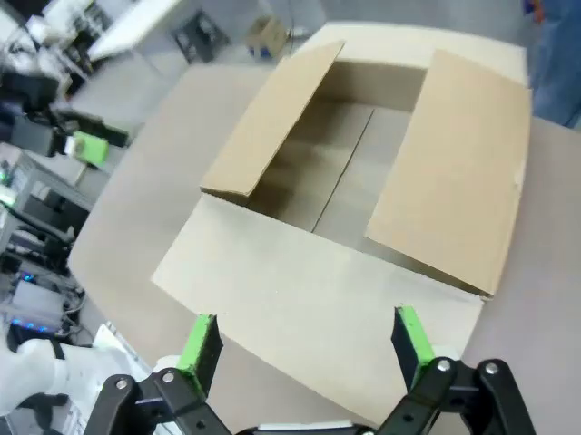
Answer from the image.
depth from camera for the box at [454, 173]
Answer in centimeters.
27 centimeters.
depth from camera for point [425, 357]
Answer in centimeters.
10 centimeters.
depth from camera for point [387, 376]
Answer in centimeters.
24 centimeters.
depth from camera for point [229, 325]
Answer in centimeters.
34 centimeters.
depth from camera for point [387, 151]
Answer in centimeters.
44 centimeters.
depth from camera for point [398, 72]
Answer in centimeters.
40 centimeters.
